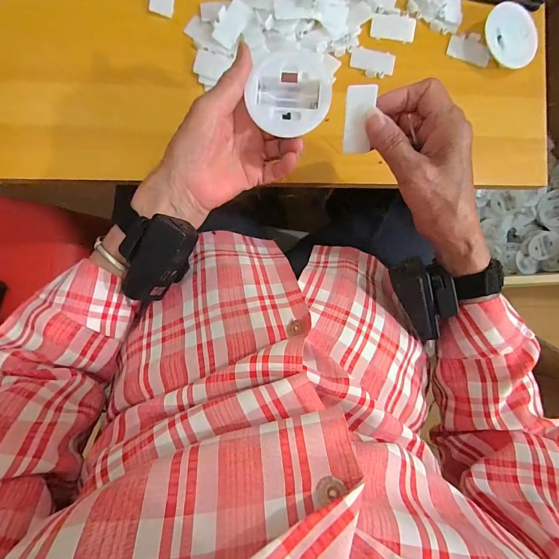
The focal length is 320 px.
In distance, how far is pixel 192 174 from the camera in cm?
26.2

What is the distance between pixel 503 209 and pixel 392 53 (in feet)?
2.021

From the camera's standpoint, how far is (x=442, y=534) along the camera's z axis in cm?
14.6

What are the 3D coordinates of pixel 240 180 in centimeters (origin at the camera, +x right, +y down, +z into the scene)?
(-3.5, -8.8, 29.1)

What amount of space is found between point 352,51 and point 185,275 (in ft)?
0.986

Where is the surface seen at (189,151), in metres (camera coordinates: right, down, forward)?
(-0.070, -0.099, 0.253)

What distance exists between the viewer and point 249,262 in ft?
0.975

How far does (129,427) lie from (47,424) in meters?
0.050

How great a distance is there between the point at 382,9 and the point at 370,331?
344 millimetres

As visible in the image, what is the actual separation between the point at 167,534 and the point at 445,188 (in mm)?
262

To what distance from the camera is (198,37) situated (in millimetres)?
345

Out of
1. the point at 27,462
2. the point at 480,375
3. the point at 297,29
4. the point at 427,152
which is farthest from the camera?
the point at 297,29

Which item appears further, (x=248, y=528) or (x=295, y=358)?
(x=295, y=358)

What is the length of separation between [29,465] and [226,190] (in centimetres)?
23.1

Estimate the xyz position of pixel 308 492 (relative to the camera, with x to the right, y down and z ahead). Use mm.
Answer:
(13, 99, 146)

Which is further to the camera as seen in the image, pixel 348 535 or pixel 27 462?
pixel 27 462

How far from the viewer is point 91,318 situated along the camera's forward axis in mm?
255

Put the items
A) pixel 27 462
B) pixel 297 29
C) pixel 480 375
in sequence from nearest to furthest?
pixel 27 462 < pixel 480 375 < pixel 297 29

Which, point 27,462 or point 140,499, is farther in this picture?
point 27,462

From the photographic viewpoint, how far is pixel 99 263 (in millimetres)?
259

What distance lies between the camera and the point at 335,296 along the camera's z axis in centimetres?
27.0

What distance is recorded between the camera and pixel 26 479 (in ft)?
0.577

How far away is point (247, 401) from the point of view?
0.634 feet
